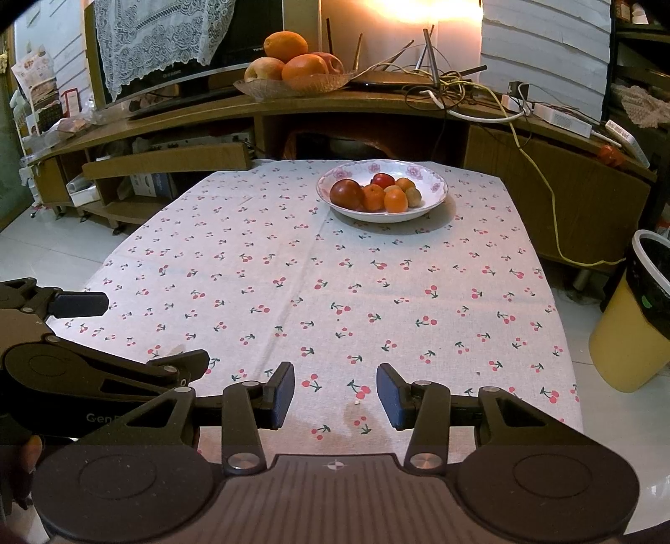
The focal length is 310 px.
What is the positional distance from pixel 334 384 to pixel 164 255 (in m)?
0.292

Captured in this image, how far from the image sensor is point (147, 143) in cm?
60.9

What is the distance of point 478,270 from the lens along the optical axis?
0.310 m

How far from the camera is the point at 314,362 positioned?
24.5cm

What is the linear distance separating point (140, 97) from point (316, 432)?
136.5 cm

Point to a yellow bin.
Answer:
(632,318)

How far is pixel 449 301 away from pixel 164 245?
1.218 ft

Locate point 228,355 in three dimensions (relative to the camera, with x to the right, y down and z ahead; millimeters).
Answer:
(-95, 53, 252)

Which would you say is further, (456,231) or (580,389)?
(580,389)

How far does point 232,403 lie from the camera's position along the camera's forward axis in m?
0.079

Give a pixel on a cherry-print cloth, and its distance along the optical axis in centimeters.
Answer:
(335,285), 30.9 centimeters

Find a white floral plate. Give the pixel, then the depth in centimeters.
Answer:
(436, 188), 40.4 centimeters

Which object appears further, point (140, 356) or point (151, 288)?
point (151, 288)

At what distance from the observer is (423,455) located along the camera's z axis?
0.187 ft

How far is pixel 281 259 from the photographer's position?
0.347 meters

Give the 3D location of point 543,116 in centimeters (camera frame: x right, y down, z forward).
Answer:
(44.3, -38.5, 47.9)

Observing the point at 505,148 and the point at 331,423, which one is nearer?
the point at 331,423

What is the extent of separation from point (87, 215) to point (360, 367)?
153.3 centimetres

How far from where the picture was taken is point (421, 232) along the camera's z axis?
369 mm

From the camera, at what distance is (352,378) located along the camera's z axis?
0.231m
